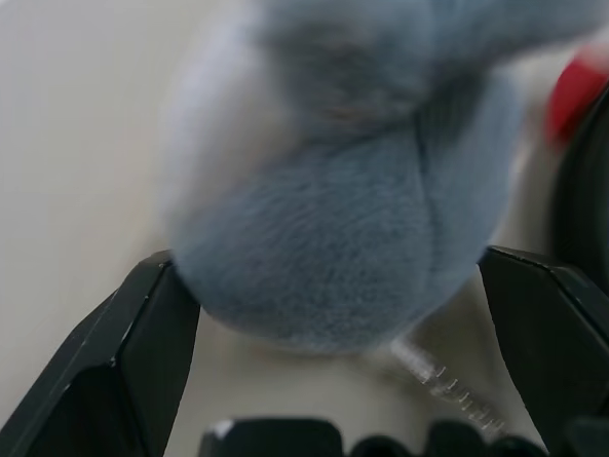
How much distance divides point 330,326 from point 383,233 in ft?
0.063

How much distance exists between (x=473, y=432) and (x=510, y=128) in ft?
0.156

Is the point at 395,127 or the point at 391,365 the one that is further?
the point at 391,365

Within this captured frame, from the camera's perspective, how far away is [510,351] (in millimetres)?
82

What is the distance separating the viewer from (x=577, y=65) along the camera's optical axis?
0.366 ft

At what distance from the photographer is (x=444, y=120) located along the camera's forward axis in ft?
0.195

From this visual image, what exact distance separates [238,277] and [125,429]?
2.9cm

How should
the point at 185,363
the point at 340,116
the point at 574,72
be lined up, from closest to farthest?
the point at 340,116 < the point at 185,363 < the point at 574,72

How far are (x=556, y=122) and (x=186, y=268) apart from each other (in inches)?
4.22

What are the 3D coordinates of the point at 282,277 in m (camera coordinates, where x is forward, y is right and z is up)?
(0.067, -0.004, -0.008)

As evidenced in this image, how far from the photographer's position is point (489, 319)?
9.4cm

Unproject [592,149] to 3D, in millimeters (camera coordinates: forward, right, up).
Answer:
(100, 73, 20)

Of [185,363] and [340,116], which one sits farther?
[185,363]

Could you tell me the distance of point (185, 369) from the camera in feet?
0.263

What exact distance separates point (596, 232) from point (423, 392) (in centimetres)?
5.5

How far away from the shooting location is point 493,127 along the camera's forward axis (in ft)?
0.210

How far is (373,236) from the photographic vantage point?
63 millimetres

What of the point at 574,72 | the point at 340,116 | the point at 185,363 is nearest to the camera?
the point at 340,116

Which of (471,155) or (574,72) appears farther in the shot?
(574,72)

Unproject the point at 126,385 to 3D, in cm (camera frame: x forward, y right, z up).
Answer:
(6.1, -2.7, -2.4)

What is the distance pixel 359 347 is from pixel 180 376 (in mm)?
35

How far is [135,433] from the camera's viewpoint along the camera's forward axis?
0.064 m

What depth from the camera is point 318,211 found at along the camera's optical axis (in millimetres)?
61
